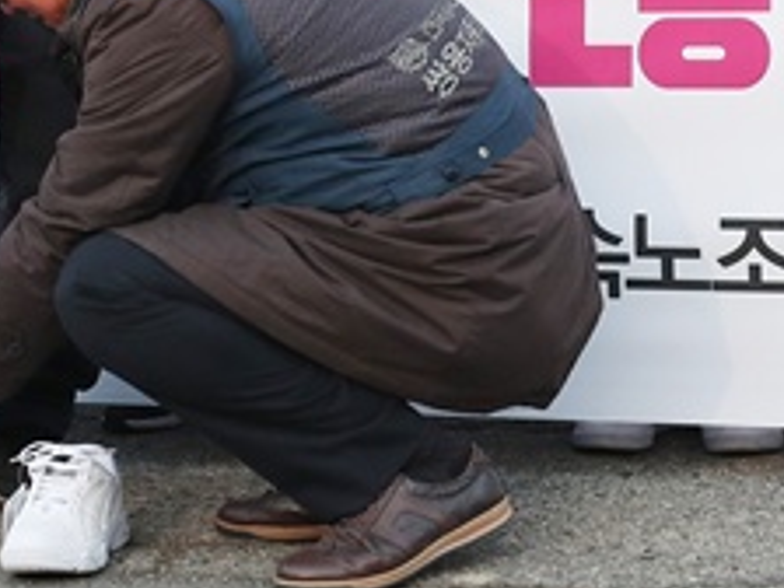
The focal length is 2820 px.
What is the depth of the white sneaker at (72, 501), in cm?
403.9
